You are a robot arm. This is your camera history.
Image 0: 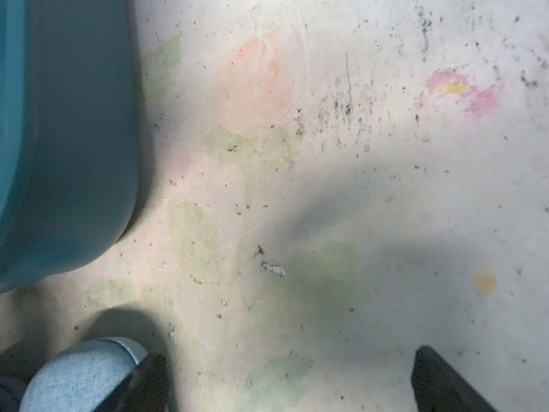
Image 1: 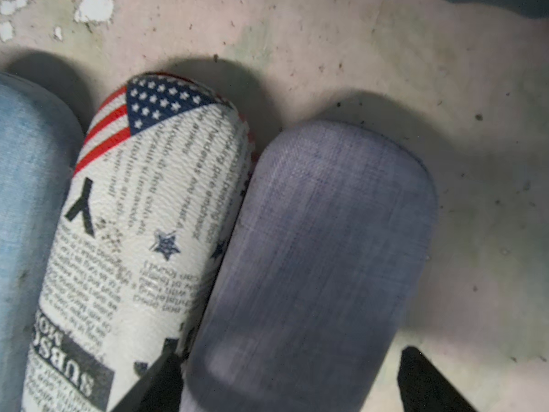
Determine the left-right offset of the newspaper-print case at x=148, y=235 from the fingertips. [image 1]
left 4.0 centimetres
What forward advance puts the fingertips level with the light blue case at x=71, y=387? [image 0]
about 1.4 centimetres
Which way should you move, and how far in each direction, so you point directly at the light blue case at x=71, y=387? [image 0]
left 8.5 centimetres, down 3.7 centimetres
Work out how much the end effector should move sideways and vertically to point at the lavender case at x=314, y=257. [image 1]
right 0.9 centimetres, up 3.1 centimetres
